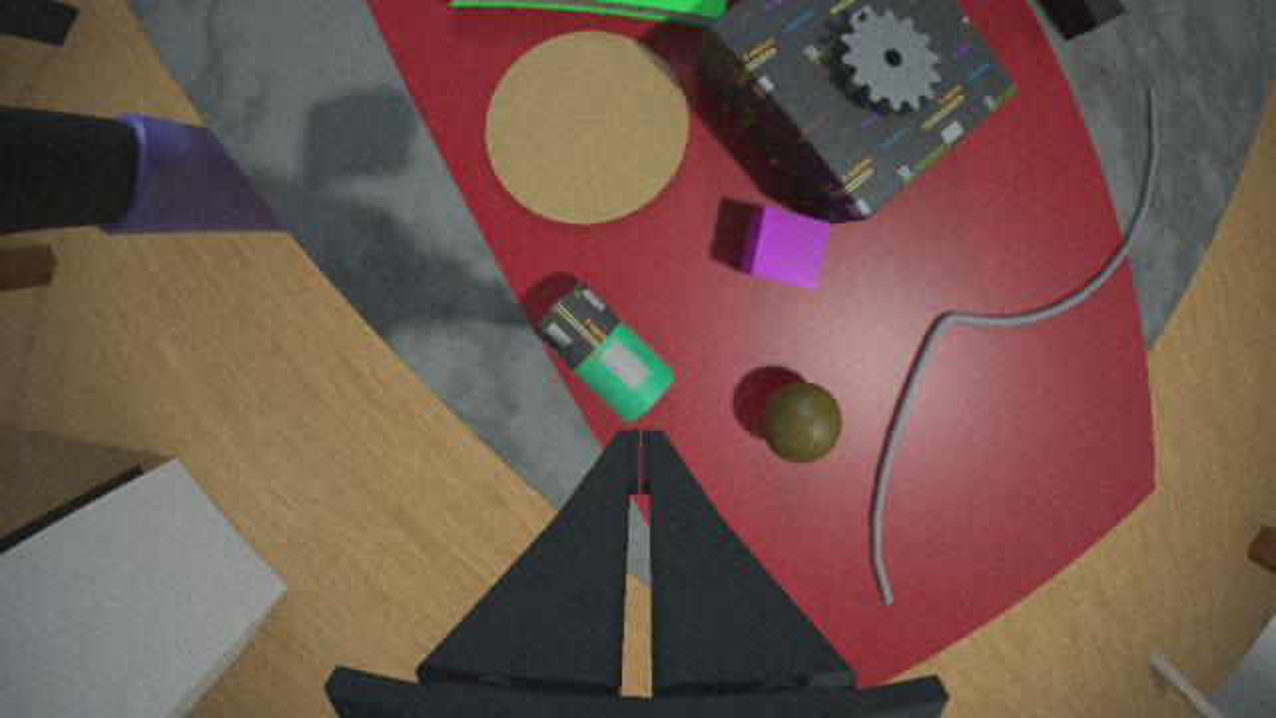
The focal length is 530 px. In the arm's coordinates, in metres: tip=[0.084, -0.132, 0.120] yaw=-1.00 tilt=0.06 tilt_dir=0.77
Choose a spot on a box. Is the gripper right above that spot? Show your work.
Box: at (828, 124)
Where the gripper would land: (643, 381)
Gap right in the image ≈ 0.070 m
Gap up in the image ≈ 0.109 m
Image right, in the arm's axes = (cos(yaw), sin(yaw)) = (cos(-1.00), sin(-1.00)) = (0.540, -0.841)
Image up, in the arm's axes = (-sin(yaw), cos(yaw)) = (0.841, 0.540)
Move = gap right × image right + gap up × image up = 0.070 × (0.540, -0.841) + 0.109 × (0.841, 0.540) = (0.129, 0.000) m
New position = tip + move = (0.084, -0.132) + (0.129, 0.000) = (0.213, -0.132) m
Length of the move = √(0.129² + 0.000²) = 0.129 m
Lined up (within 0.02 m)? 0.129 ≥ 0.02, so no
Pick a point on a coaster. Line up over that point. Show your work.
Coaster: at (587, 128)
Where the gripper would land: (643, 381)
Gap right in the image ≈ -0.030 m
Gap up in the image ≈ 0.117 m
Image right, in the arm's axes = (cos(yaw), sin(yaw)) = (cos(-1.00), sin(-1.00)) = (0.540, -0.841)
Image up, in the arm's axes = (-sin(yaw), cos(yaw)) = (0.841, 0.540)
Move = gap right × image right + gap up × image up = -0.030 × (0.540, -0.841) + 0.117 × (0.841, 0.540) = (0.082, 0.088) m
New position = tip + move = (0.084, -0.132) + (0.082, 0.088) = (0.166, -0.044) m
Length of the move = √(0.082² + 0.088²) = 0.120 m
Lined up before moving (within 0.02 m)? 0.120 ≥ 0.02, so no
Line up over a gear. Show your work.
Gear: at (872, 68)
Where the gripper would land: (643, 381)
Gap right in the image ≈ 0.084 m
Gap up in the image ≈ 0.131 m
Image right, in the arm's axes = (cos(yaw), sin(yaw)) = (cos(-1.00), sin(-1.00)) = (0.540, -0.841)
Image up, in the arm's axes = (-sin(yaw), cos(yaw)) = (0.841, 0.540)
Move = gap right × image right + gap up × image up = 0.084 × (0.540, -0.841) + 0.131 × (0.841, 0.540) = (0.156, 0.000) m
New position = tip + move = (0.084, -0.132) + (0.156, 0.000) = (0.240, -0.132) m
Length of the move = √(0.156² + 0.000²) = 0.156 m
Lined up before moving (within 0.02 m)? 0.156 ≥ 0.02, so no
